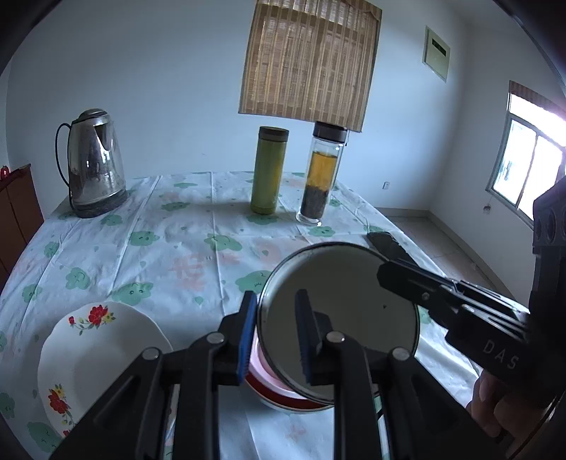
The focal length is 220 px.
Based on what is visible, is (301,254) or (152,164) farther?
(152,164)

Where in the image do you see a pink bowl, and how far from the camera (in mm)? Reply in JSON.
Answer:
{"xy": [283, 391], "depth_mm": 139}

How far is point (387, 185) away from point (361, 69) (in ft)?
4.58

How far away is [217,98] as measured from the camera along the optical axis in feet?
4.40

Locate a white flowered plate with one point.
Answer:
[95, 357]

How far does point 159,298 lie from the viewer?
0.26m

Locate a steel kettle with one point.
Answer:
(94, 162)

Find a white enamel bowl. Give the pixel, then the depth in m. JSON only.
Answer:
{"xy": [346, 310], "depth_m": 0.144}

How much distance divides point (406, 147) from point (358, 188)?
2.758ft

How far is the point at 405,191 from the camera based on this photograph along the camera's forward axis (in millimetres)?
2418

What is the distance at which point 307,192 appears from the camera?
1.455 ft

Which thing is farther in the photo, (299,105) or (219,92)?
(299,105)

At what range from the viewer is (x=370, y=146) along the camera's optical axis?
6.371 ft

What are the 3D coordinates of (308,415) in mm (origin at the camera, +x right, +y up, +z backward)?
(32, -178, -167)

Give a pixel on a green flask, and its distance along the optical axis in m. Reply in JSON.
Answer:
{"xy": [268, 170], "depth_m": 0.424}

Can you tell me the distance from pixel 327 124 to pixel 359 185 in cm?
207.1

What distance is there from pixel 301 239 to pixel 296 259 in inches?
11.03

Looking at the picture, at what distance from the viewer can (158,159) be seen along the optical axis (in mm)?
1484

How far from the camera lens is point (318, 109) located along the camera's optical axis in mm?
1621

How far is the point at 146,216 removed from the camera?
15.91 inches

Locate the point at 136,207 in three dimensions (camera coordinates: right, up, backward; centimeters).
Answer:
(-32.6, 7.9, -42.4)

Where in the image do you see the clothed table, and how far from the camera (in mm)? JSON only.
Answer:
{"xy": [183, 247], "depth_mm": 346}

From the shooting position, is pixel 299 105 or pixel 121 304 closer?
pixel 121 304
